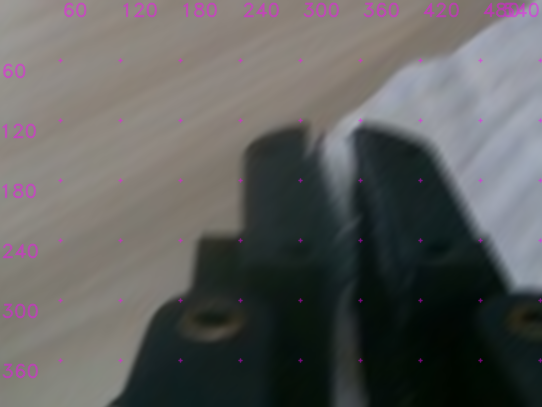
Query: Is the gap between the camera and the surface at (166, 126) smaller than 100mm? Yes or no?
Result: No.
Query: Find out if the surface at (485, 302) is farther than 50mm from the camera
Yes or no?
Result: Yes.
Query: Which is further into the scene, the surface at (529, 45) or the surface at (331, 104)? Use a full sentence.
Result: Of the surface at (529, 45) and the surface at (331, 104), the one with the larger depth is the surface at (331, 104).
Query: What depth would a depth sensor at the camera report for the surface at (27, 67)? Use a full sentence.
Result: The surface at (27, 67) has a depth from the camera of 264mm.
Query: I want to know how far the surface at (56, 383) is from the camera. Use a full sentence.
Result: The depth of the surface at (56, 383) is 198mm.
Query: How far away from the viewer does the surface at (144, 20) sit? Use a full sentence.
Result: The surface at (144, 20) sits 291mm from the camera.
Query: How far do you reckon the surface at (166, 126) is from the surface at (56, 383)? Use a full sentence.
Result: The 3D distance between the surface at (166, 126) and the surface at (56, 383) comes to 94mm.
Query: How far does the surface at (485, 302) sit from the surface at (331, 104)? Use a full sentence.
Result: The actual distance between the surface at (331, 104) and the surface at (485, 302) is close to 209mm.
